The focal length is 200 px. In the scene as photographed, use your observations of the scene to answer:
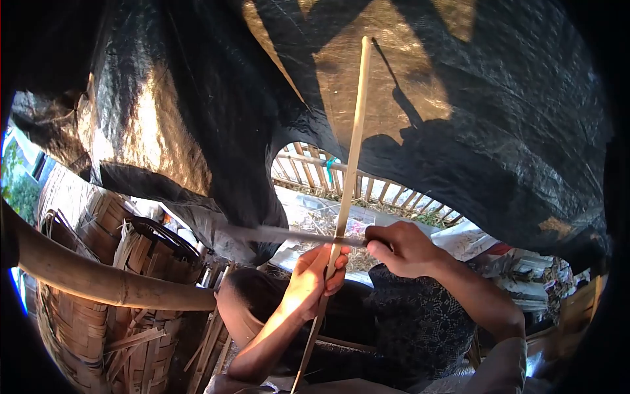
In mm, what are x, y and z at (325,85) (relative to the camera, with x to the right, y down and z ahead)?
(37, -269, 477)

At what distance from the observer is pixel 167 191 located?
0.454 meters

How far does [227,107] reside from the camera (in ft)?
1.581

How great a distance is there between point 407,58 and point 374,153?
0.388 metres

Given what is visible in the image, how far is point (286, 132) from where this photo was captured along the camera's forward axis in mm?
923

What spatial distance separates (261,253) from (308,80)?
68.2cm

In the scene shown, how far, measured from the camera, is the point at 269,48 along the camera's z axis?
0.394 m

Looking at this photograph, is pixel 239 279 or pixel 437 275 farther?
pixel 239 279

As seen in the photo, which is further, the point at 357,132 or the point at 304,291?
the point at 357,132

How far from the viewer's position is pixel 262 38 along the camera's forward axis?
364 mm

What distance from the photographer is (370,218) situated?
3.990 feet

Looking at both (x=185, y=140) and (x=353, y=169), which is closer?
(x=353, y=169)

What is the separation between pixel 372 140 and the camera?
636mm

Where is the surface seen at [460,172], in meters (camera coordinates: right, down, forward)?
(0.501, -0.054, 0.539)

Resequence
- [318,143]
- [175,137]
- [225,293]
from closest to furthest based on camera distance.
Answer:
1. [225,293]
2. [175,137]
3. [318,143]

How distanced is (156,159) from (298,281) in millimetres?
407

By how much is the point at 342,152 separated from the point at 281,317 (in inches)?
26.50

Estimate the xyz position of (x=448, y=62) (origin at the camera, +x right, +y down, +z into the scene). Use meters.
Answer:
(0.287, -0.264, 0.285)

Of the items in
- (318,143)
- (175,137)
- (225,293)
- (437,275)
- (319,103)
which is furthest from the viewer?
(318,143)

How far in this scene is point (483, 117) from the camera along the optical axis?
0.348 meters

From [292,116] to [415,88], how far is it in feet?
1.709

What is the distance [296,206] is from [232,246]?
536 mm

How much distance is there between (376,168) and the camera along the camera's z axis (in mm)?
775
